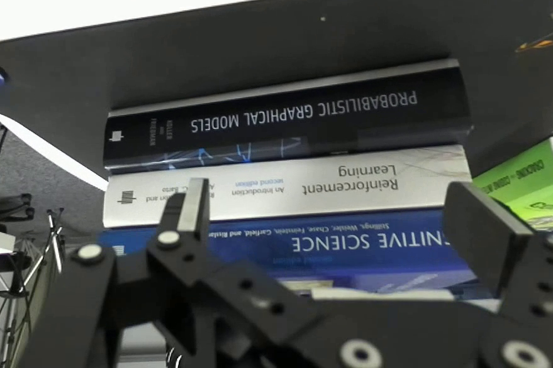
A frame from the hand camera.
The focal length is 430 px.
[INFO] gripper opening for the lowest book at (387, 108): 5.0 centimeters
